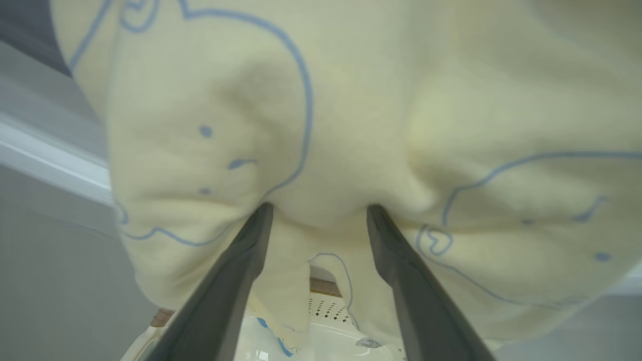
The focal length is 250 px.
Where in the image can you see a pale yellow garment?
(350, 125)

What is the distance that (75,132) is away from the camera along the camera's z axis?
108 millimetres

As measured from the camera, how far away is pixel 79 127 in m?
0.107
